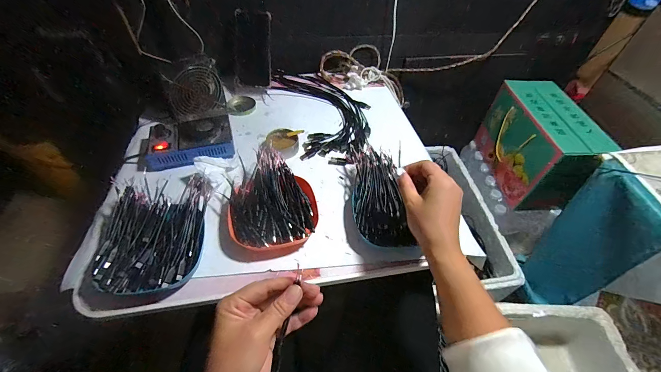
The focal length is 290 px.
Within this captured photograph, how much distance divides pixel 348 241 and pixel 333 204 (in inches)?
3.05

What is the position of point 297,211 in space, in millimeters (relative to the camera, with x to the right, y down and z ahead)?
(-52, 40, 463)

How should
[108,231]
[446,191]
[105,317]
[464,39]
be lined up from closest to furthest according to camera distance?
[446,191] < [105,317] < [108,231] < [464,39]

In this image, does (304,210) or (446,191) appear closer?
(446,191)

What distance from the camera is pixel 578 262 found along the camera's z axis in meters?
0.667

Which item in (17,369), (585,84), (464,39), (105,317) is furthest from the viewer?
(585,84)

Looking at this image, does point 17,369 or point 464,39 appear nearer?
point 17,369

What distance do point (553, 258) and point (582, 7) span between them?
26.18 inches

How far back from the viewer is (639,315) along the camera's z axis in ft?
1.806

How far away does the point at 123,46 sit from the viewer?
71.2cm

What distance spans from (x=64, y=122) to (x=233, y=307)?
0.897m

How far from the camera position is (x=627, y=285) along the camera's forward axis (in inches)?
22.39

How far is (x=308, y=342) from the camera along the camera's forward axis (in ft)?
1.715

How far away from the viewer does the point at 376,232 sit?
44.9 cm

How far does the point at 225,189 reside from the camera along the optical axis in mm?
528

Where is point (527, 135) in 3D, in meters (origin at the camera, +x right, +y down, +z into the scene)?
(0.533, -0.136, 0.797)

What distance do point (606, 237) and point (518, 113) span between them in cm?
38.8

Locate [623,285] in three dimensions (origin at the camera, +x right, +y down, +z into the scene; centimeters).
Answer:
(57.4, 19.4, 57.6)

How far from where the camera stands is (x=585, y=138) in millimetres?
731

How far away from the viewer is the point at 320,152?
597 millimetres

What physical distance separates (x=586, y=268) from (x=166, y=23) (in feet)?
3.556

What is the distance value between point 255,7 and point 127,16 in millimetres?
288

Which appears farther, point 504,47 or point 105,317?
point 504,47
